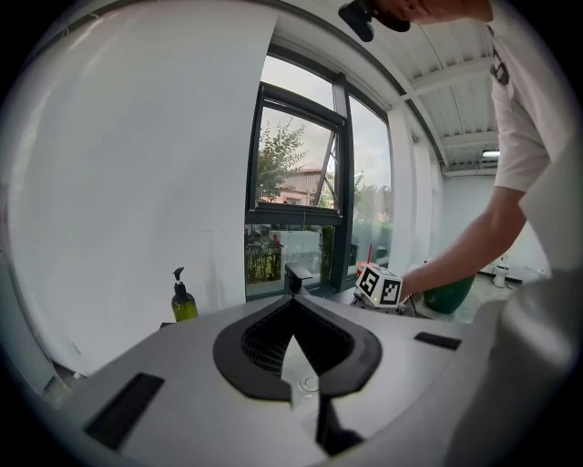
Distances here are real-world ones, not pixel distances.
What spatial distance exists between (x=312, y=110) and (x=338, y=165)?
456mm

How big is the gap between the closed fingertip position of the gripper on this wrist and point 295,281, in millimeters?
260

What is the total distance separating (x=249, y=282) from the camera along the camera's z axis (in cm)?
91.5

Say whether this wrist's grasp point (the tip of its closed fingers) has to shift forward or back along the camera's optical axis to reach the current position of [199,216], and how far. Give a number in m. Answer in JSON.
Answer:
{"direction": "forward", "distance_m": 0.272}

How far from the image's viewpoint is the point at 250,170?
0.679 metres

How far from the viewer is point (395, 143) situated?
3.907ft

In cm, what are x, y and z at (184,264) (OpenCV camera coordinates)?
(-34.6, 11.1, 37.1)

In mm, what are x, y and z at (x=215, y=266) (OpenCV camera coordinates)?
(-255, 121, 417)

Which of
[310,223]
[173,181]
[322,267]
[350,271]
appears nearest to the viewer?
[173,181]

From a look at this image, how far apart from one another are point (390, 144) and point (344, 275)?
1.877m

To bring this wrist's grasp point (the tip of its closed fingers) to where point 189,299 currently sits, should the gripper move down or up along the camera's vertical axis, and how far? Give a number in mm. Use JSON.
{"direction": "down", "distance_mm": 113}

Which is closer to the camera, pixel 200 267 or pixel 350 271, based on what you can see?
pixel 200 267

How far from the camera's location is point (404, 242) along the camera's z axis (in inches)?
47.98

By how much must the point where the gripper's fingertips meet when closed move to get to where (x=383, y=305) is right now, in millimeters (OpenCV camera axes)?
(179, 98, 120)

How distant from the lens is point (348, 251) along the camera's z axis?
3.353 feet

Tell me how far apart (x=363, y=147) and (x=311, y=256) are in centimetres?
127.2

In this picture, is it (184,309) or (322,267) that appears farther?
(322,267)

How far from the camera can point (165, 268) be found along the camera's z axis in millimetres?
343

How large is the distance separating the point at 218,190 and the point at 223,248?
0.190 m

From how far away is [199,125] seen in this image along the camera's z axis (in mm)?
347

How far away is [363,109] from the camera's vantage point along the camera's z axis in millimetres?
1204

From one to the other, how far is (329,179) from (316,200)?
0.210m

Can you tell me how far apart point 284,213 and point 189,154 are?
549 mm

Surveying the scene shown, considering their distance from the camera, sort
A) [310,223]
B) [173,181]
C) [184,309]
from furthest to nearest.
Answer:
[310,223]
[173,181]
[184,309]

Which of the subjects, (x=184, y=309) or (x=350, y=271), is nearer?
(x=184, y=309)

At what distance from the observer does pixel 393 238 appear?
4.324ft

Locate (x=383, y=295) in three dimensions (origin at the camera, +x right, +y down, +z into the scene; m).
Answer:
(0.185, 0.130, 0.232)
